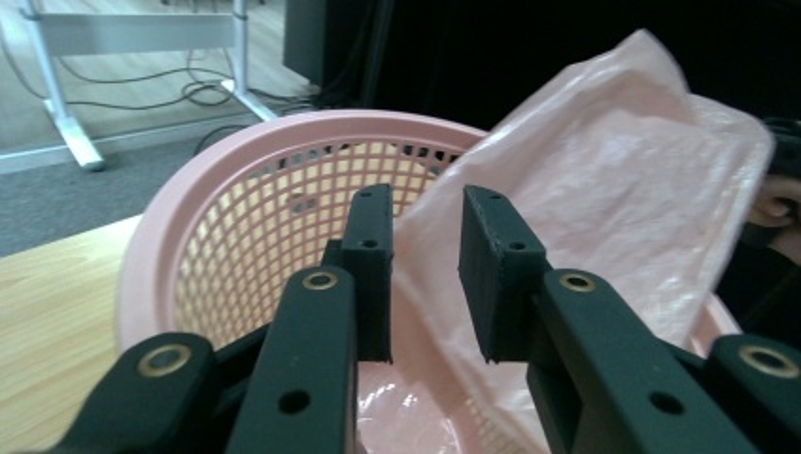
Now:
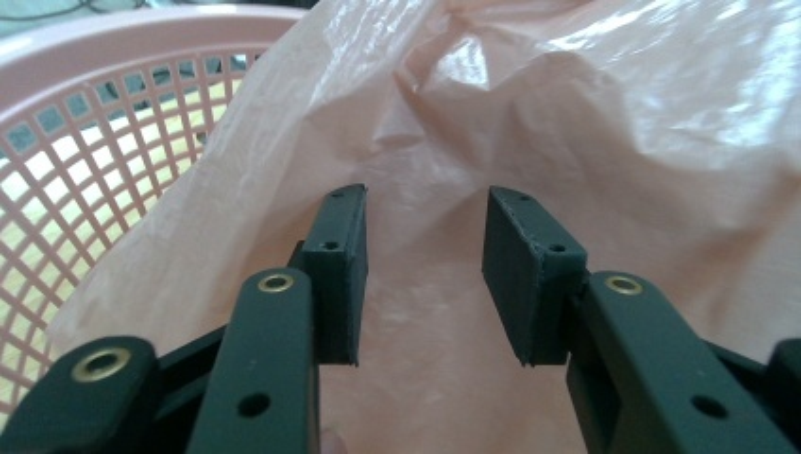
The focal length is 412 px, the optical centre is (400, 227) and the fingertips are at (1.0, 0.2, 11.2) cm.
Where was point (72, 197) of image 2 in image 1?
[223, 241]
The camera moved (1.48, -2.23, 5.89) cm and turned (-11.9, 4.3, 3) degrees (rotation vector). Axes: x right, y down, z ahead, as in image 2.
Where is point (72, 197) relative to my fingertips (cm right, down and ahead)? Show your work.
In image 1: (223, 241)
Lens distortion: small
With the camera's turn undone = (223, 241) rotated by (11.9, -4.3, -3) degrees = (181, 164)
Disparity in x = 181 - 72 = 109 px
Pixels from centre = 181 - 400 = -219 px
Depth = (focal length · move right - pixels from centre · move ahead) / disparity = (412 · 1.48 - (-219) · 5.89) / 109 = (609.76 - (-1289.91)) / 109 = 1899.67 / 109 = 17.4 cm
Right of the camera ≈ -14.0 cm
Down from the camera ≈ -1.3 cm
Offset = (right, down, depth) - fingertips = (-14.0, -1.3, 17.4) - (1.0, 0.2, 11.2) = (-15.0, -1.5, 6.2) cm
Between the fingers? no
